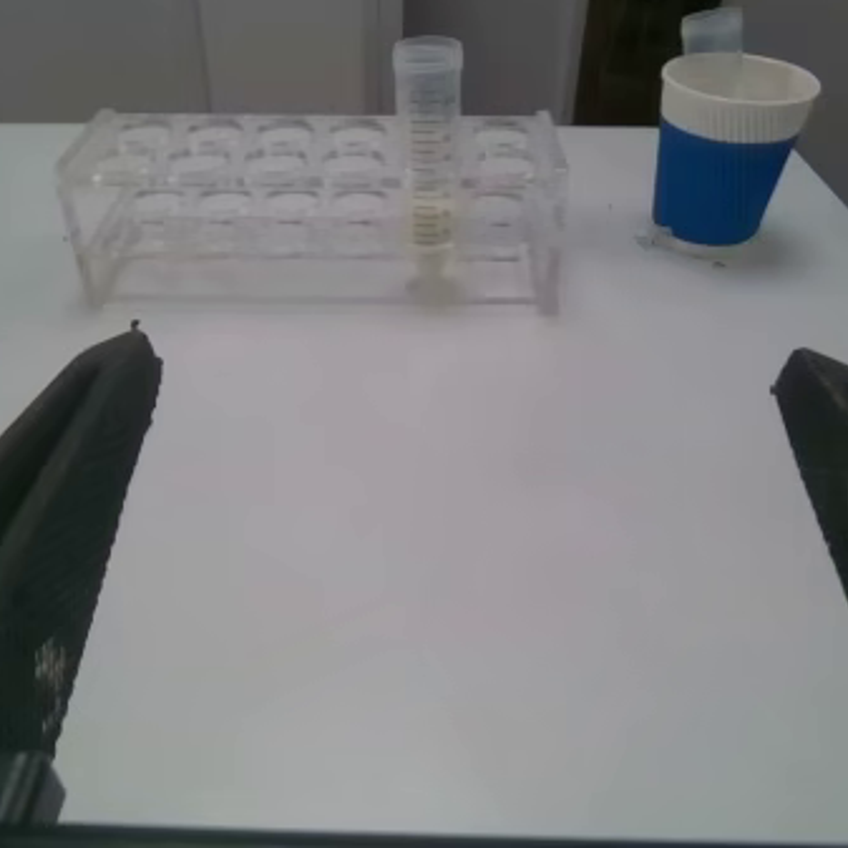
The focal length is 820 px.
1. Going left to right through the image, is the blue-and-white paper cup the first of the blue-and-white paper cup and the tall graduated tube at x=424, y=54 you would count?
no
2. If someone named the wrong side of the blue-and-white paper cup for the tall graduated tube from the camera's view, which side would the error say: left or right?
right
